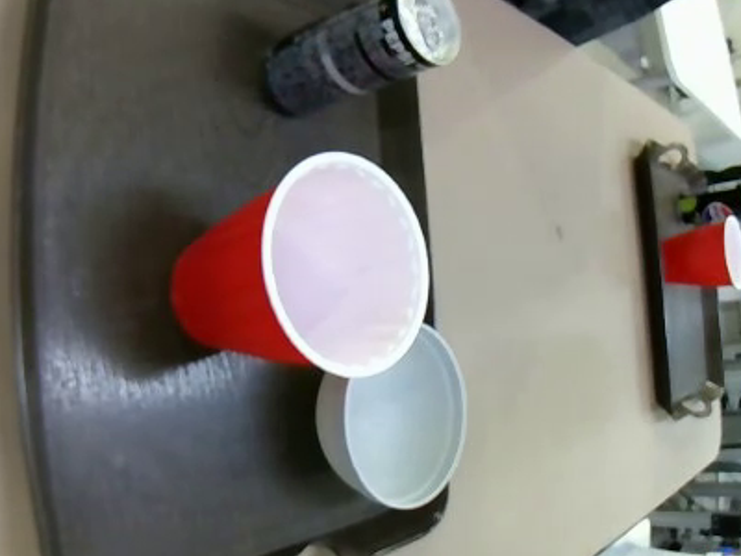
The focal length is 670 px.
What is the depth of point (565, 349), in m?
0.697
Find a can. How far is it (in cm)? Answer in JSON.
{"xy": [362, 45], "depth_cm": 36.2}
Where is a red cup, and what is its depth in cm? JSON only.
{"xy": [301, 286], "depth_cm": 34.9}
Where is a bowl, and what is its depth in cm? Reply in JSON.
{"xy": [393, 417], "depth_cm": 44.6}
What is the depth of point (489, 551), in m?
0.572
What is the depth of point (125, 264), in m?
0.325
